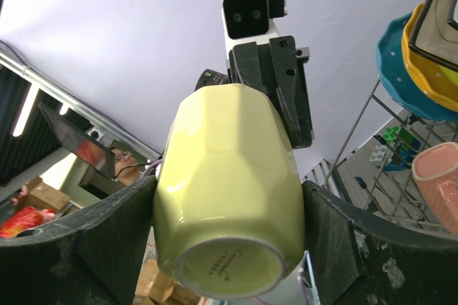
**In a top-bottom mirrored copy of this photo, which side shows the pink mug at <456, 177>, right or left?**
right

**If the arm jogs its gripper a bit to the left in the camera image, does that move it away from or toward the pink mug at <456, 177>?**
away from

